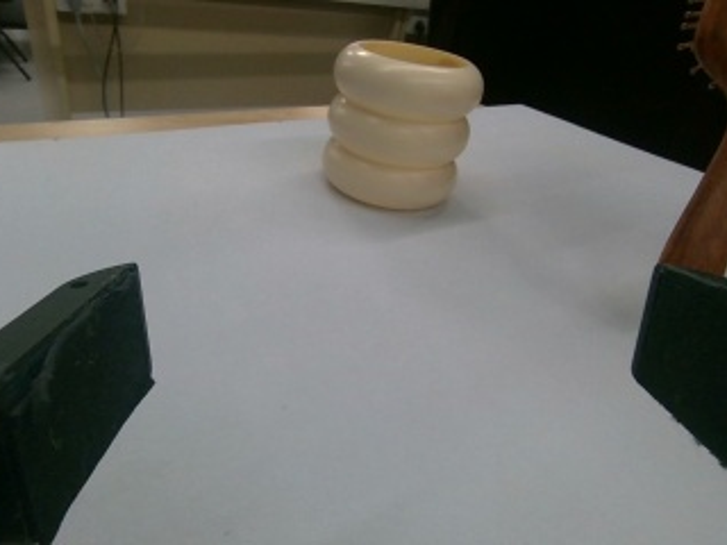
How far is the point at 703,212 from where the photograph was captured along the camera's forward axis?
0.814 feet

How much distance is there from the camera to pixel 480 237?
0.35m

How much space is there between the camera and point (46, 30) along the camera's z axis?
1.30m

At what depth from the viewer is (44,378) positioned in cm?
6.1

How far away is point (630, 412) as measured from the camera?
22.9 cm

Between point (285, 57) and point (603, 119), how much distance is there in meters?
1.06

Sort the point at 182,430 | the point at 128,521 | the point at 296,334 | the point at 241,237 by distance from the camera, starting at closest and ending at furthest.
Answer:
the point at 128,521, the point at 182,430, the point at 296,334, the point at 241,237

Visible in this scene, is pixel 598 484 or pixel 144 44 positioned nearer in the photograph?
pixel 598 484

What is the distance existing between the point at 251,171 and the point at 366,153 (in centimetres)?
9.9

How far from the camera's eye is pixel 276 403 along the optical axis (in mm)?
198

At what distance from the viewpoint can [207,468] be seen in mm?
169

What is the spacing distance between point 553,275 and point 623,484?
0.497ft

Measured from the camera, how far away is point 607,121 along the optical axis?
885 millimetres

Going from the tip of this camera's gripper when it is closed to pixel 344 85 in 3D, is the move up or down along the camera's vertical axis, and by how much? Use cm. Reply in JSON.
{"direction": "up", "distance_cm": 12.7}

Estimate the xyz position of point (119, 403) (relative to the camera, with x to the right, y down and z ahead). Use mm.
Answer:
(-40, 21, 79)

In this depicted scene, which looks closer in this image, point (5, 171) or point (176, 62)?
point (5, 171)

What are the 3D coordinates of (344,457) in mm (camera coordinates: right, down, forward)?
(-7, 69, 183)

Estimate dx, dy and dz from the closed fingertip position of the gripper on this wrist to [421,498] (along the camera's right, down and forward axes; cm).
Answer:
(1.6, 7.8, 6.3)

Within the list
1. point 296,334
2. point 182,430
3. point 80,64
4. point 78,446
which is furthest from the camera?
point 80,64

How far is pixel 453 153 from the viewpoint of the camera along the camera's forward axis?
1.133 ft

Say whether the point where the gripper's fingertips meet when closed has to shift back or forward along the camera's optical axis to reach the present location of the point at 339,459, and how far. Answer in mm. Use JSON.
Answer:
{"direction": "forward", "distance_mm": 70}

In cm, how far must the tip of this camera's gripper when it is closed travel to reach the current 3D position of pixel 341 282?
16.5

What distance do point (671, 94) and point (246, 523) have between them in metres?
0.88

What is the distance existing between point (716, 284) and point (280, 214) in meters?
0.28

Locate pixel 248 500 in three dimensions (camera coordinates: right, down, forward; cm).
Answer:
(-3.8, 7.6, 16.2)

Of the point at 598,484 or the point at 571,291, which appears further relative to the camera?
the point at 571,291

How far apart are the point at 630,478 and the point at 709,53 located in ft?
0.68
